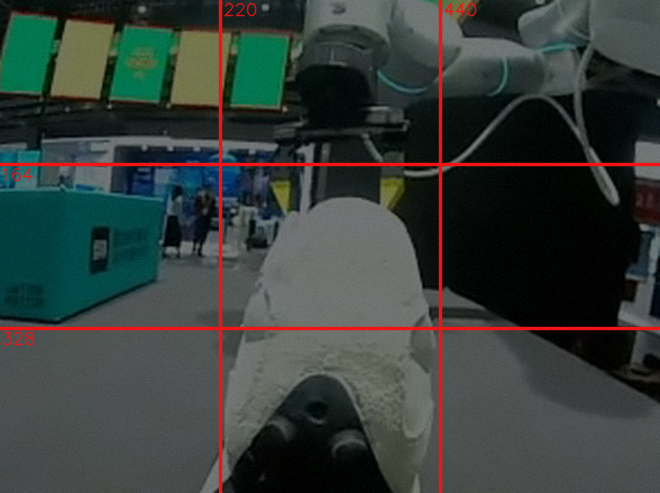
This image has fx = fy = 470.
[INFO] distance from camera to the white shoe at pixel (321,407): 12.0 cm.
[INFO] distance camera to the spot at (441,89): 68.1 cm.
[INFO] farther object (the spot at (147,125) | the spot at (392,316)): The spot at (147,125).
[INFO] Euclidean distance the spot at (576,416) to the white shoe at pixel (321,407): 29.3 cm.
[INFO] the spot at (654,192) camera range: 397.2 cm.
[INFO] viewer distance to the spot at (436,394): 34.7 cm.
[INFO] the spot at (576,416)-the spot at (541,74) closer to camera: The spot at (576,416).
